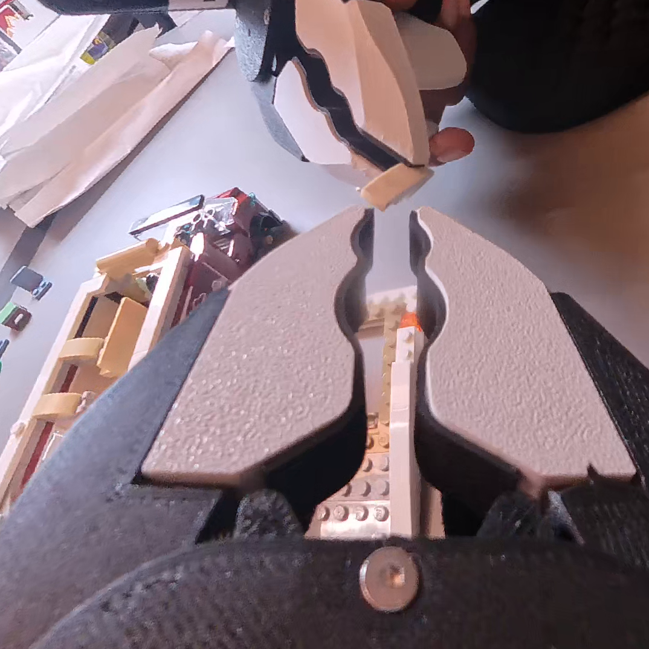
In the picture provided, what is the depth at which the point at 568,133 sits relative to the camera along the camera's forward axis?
0.209 m

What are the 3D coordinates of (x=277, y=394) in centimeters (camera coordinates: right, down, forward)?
(-0.6, 1.0, 7.9)

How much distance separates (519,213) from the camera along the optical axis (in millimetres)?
206

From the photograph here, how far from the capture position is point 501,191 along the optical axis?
217 mm

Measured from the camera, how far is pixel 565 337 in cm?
8.1

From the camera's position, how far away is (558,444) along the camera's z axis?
0.067m

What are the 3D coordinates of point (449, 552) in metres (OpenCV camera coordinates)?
(0.014, 0.024, 0.055)

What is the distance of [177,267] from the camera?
0.212 m

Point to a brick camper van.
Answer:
[127, 325]

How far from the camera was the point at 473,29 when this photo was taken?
0.207 m

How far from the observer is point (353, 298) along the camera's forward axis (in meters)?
0.102
